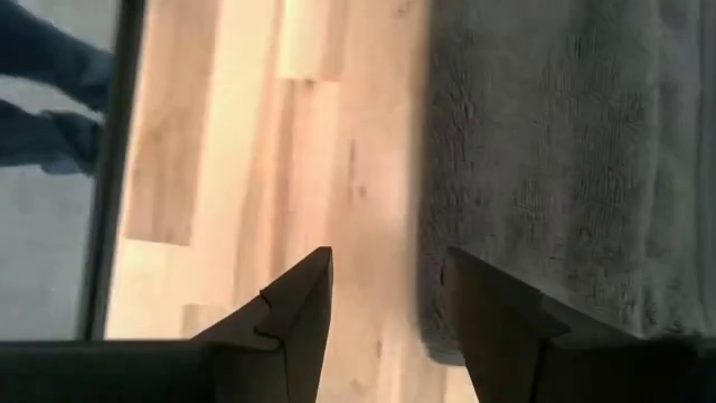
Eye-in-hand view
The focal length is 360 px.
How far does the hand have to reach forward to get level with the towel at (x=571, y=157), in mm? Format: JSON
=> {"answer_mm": 132}
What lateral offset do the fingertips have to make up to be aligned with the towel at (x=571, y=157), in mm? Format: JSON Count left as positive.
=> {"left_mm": -128}
